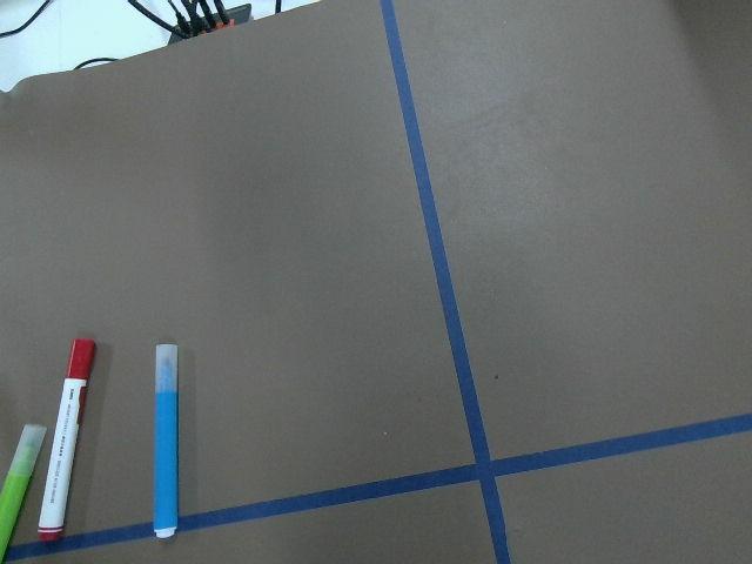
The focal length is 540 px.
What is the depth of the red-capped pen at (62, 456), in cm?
38.1
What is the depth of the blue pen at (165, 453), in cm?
37.6
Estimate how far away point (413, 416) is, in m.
0.373
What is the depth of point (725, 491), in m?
0.331
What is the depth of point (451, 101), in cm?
42.8
